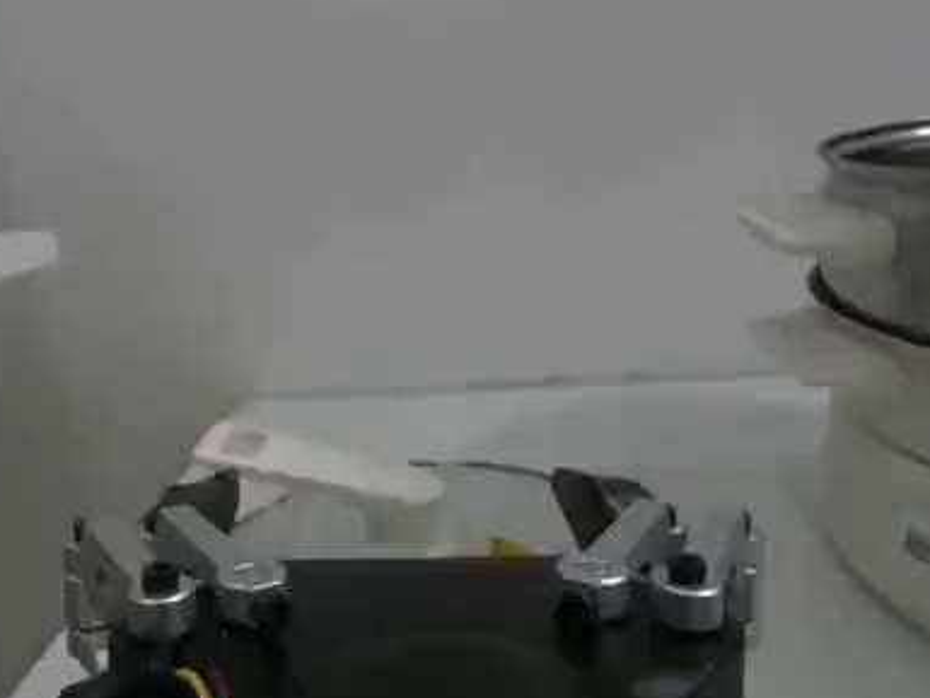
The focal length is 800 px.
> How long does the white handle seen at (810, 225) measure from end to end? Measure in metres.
The physical length of the white handle seen at (810, 225) comes to roughly 0.072 metres.
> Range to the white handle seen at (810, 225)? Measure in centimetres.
The distance from the camera to the white handle seen at (810, 225) is 36.5 centimetres.
